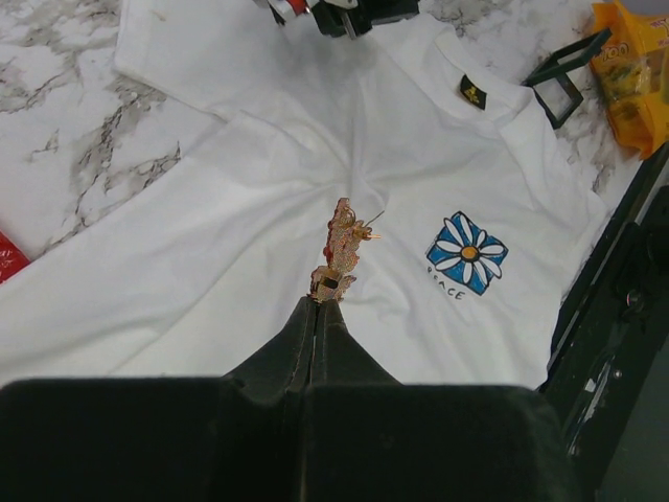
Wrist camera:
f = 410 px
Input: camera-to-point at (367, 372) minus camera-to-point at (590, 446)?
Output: -38.9 centimetres
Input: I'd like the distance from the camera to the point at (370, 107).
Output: 40.3 centimetres
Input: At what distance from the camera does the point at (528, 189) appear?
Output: 46.3 centimetres
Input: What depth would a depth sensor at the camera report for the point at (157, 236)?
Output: 33.1 centimetres
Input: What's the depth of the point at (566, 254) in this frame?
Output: 47.7 centimetres
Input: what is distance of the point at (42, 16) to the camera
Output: 33.0 centimetres
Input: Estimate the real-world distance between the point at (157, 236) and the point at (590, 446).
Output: 51.9 centimetres
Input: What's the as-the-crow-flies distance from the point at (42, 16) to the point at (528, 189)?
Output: 49.1 centimetres
